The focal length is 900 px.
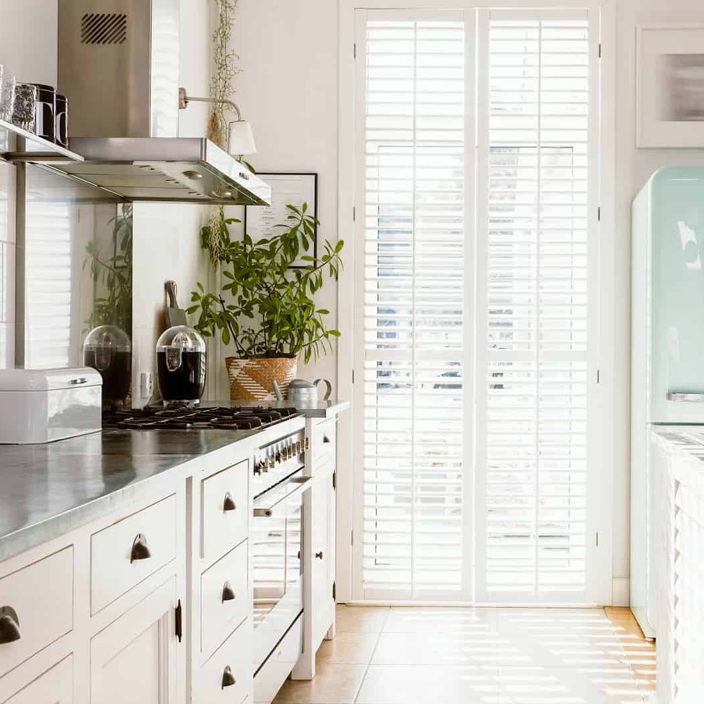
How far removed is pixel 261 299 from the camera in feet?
12.4

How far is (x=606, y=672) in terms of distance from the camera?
10.2ft

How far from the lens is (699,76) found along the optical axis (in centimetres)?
392

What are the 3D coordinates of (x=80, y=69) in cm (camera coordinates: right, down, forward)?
(-75, -78, 250)

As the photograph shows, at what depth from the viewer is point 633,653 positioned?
3.30 metres

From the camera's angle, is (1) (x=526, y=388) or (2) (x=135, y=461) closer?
(2) (x=135, y=461)

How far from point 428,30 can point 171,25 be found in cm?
168

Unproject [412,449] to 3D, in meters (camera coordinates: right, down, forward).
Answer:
(0.27, 0.44, 4.00)

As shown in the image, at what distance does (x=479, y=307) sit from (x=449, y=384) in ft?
1.21

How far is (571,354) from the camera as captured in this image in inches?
156

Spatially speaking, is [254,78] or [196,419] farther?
[254,78]

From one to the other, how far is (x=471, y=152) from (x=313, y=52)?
840 millimetres

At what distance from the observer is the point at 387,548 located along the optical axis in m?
3.98

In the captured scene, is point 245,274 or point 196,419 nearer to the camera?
point 196,419

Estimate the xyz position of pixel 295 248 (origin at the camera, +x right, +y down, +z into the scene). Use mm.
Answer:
(-239, -441, 3860)

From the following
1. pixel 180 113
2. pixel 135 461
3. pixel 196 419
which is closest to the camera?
pixel 135 461

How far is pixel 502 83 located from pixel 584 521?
6.47 ft

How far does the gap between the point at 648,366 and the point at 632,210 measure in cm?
81

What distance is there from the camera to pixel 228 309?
3845 millimetres

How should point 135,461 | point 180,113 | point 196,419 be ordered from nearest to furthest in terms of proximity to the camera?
1. point 135,461
2. point 196,419
3. point 180,113

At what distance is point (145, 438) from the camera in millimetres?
2016

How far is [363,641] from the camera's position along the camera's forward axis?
3.47 m

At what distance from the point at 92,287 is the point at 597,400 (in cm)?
228
